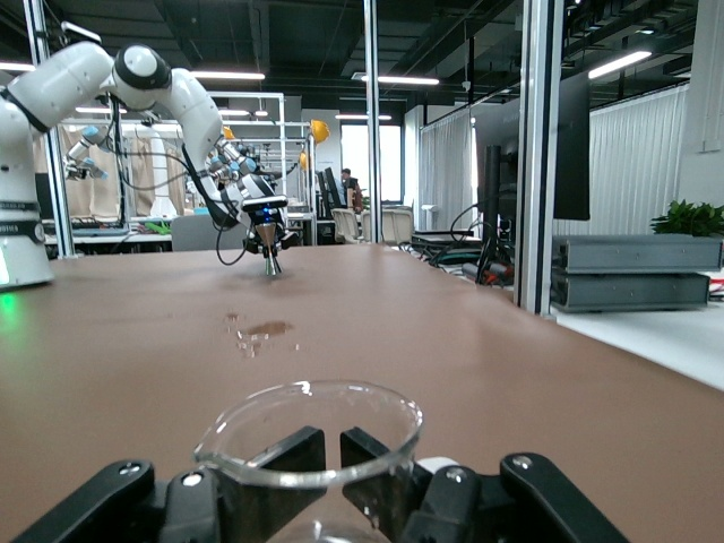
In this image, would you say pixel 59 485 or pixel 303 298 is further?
pixel 303 298

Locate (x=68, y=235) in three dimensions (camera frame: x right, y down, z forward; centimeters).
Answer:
(-107.8, -13.7, 158.0)

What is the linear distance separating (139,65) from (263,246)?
0.486 m

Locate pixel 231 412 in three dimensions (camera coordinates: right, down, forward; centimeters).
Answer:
(-4.1, 4.3, 13.3)

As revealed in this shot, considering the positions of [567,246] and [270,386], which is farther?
[567,246]

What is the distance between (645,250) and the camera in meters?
0.709

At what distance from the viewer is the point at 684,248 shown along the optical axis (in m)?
0.705

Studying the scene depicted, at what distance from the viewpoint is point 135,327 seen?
653mm

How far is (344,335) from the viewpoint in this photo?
0.594m

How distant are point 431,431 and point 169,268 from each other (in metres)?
1.099

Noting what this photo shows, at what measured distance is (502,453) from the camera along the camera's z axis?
0.313m

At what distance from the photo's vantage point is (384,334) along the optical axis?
0.596 m

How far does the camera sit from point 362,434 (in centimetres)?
13.9

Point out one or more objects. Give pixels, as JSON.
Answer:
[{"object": "clear glass beaker", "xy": [308, 444]}]

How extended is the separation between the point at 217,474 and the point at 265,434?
0.073 feet

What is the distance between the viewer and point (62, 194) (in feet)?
5.070

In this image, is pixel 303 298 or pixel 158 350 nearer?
pixel 158 350

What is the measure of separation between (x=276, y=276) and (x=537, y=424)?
81.5 cm
